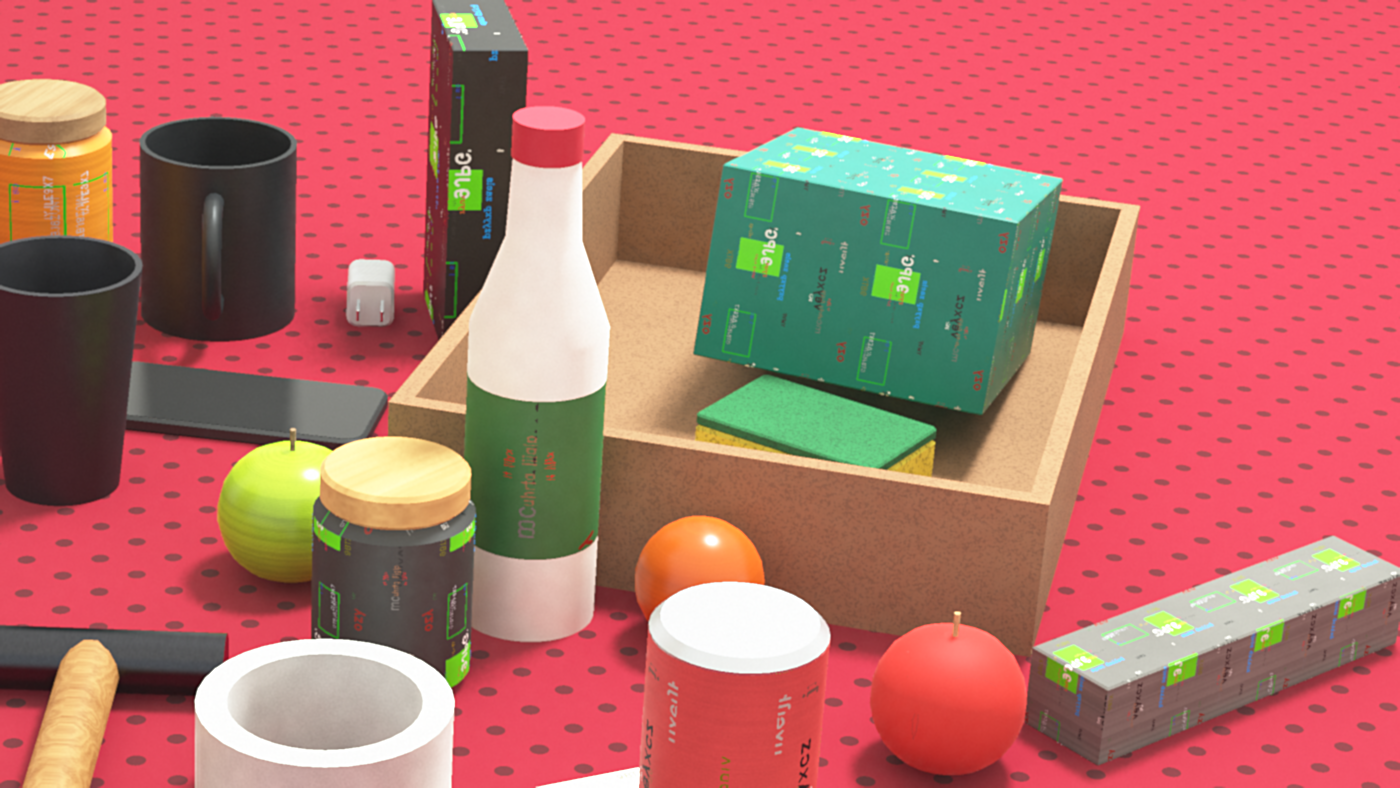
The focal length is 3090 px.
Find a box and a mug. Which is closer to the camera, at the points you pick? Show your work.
Box: at (1211, 649), depth ≈ 130.9 cm
Mug: at (218, 228), depth ≈ 157.8 cm
Compare the depths: 130.9 < 157.8
Closer to the camera: box
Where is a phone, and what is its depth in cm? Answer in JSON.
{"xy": [250, 406], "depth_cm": 154.1}
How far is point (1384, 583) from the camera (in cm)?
137.9
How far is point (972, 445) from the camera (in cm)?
156.7
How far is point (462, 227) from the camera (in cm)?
160.8
